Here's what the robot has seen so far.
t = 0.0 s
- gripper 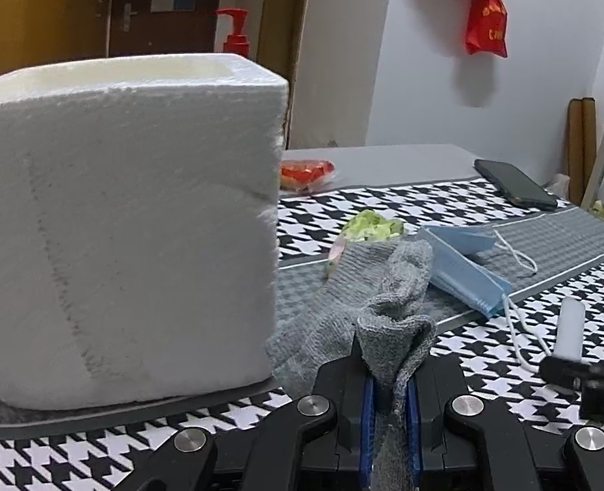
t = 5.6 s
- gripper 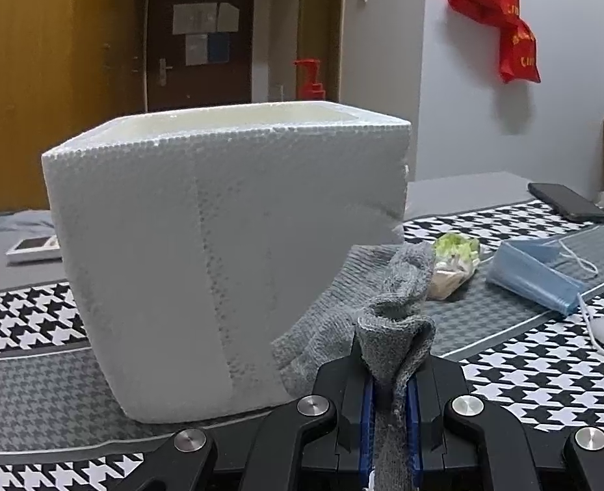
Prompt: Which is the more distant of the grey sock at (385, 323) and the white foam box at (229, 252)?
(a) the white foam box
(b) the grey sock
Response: (a)

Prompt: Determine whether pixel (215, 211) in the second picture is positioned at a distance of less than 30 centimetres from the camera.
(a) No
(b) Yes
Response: (b)

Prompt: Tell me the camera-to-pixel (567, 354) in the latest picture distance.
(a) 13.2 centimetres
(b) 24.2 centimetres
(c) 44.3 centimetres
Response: (b)

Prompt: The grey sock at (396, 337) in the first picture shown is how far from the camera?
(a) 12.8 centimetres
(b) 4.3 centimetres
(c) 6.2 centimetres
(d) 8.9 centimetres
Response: (d)

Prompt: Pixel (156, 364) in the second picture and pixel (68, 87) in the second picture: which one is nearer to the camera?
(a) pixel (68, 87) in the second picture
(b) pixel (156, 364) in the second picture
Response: (b)

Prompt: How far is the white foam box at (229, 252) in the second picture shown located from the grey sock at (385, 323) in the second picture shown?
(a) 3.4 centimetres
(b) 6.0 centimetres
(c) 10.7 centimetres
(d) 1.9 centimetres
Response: (c)

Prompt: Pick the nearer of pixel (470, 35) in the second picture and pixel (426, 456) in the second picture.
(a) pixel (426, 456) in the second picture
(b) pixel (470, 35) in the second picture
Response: (a)

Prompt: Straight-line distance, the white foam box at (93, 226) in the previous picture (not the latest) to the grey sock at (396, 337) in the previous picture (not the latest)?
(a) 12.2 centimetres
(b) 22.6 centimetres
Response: (a)

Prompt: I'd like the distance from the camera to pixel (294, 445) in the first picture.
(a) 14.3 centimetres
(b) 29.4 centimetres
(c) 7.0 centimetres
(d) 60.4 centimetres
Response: (c)

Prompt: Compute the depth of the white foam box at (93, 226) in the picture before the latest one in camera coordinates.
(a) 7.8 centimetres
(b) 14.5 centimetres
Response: (b)

